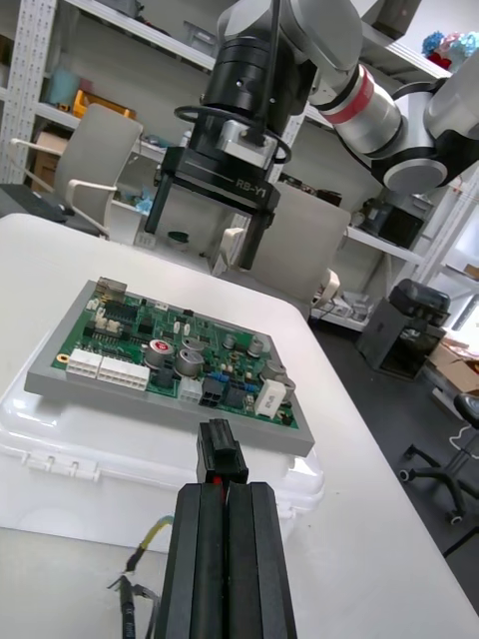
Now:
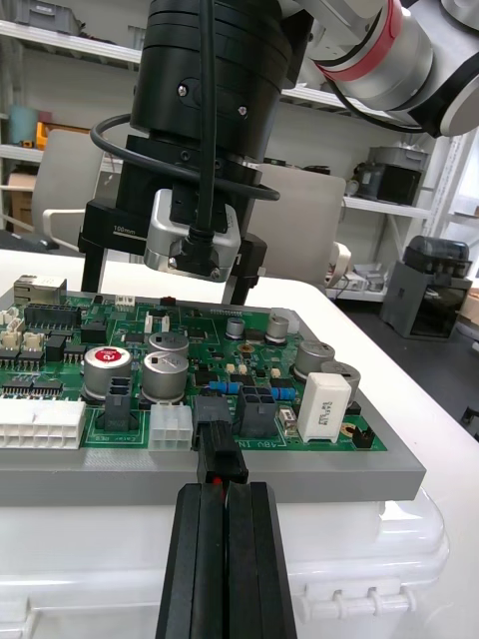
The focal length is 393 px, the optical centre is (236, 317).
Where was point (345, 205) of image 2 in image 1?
[348, 234]
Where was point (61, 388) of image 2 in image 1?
[131, 357]
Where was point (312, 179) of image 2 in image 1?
[320, 205]
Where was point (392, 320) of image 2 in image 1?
[366, 351]
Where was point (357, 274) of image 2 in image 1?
[344, 300]
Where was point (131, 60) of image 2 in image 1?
[179, 53]
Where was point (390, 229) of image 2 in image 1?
[384, 266]
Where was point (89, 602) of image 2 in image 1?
[126, 473]
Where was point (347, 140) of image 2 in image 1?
[364, 174]
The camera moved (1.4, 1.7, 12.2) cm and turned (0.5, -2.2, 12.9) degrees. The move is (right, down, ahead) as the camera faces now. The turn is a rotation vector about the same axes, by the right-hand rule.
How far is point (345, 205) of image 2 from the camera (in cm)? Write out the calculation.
Match in image 1: (348, 234)
Lens distortion: small
Corrected for the turn = (348, 234) rotated by (-0.5, 2.2, -12.9) degrees = (343, 212)
Disparity in y = 212 − 205 = 7 px, too small to triangulate
Depth ≈ 258.5 cm
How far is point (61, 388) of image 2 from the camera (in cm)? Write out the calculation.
Match in image 1: (131, 357)
Lens distortion: small
Corrected for the turn = (131, 357) rotated by (-0.5, 2.2, -12.9) degrees = (159, 381)
Disparity in x = 159 − 61 = 98 px
Pixels from centre = 159 − 236 = -77 px
Depth = (focal length × move right − pixels from centre × move ahead) ÷ disparity = (393 × 1.4 − (-77) × 12.2) ÷ 98 = (550.2 − (-939.4)) ÷ 98 = 1489.6 ÷ 98 = 15.2 cm
